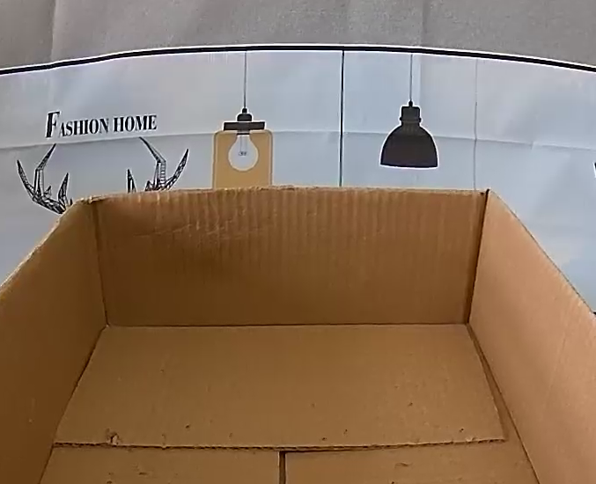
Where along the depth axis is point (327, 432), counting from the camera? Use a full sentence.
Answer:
Point (327, 432) sits 36.2 centimeters from the camera.
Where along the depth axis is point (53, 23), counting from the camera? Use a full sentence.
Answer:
Point (53, 23) sits 67.6 centimeters from the camera.
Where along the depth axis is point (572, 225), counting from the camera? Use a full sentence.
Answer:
Point (572, 225) sits 65.8 centimeters from the camera.
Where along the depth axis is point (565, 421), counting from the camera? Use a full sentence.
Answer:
Point (565, 421) sits 28.6 centimeters from the camera.
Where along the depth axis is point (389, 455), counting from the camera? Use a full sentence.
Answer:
Point (389, 455) sits 34.4 centimeters from the camera.
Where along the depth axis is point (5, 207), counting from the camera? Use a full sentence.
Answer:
Point (5, 207) sits 68.6 centimeters from the camera.
